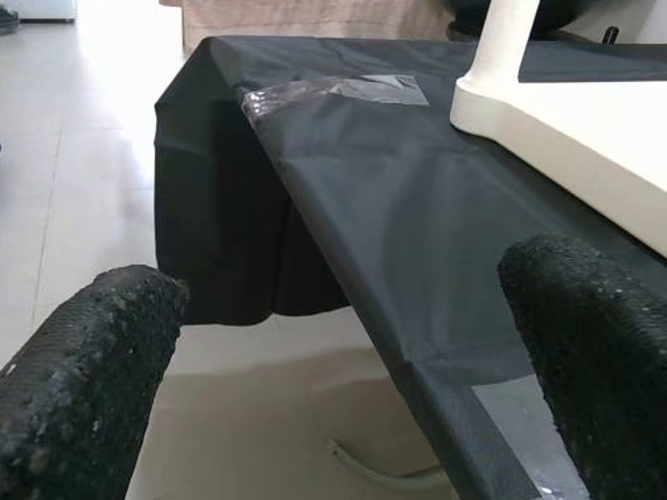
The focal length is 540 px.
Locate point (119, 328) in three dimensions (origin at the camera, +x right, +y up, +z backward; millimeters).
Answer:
(-31, -11, -78)

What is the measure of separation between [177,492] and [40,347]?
0.963 metres

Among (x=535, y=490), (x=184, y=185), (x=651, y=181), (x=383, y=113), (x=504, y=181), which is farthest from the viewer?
(x=184, y=185)

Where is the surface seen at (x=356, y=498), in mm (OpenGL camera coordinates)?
(40, -425, -949)

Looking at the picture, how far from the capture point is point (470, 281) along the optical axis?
281 millimetres

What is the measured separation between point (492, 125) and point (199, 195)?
456mm

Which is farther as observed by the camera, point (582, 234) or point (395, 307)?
point (582, 234)

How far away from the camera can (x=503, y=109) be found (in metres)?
0.436

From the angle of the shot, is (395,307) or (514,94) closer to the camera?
(395,307)

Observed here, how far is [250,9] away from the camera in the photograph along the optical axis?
3.703 feet

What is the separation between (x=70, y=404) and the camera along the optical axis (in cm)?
6.3

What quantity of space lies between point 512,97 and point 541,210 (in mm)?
127

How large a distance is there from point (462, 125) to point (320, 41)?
0.971 ft

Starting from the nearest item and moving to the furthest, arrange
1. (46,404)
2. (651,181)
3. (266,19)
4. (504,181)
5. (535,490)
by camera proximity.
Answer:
(46,404) → (535,490) → (651,181) → (504,181) → (266,19)

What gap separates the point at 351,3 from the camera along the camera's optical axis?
1192 mm

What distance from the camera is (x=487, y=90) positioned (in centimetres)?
44.9

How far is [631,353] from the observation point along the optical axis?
0.071m

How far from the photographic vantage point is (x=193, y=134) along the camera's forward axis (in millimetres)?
714

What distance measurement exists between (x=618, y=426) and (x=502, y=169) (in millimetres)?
350

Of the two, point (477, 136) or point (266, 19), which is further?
point (266, 19)

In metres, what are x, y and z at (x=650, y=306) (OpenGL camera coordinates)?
(0.042, -0.007, -0.075)

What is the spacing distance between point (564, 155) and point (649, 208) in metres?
0.071

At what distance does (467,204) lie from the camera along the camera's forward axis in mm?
350
